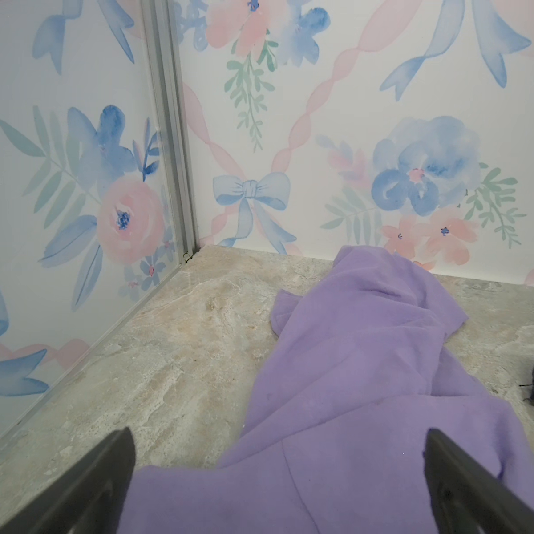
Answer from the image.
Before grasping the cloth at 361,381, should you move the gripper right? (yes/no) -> Yes.
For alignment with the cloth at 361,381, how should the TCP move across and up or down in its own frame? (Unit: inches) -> Right 2.7 in, down 3.4 in.
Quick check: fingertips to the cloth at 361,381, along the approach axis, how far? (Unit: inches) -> 4.4 in.
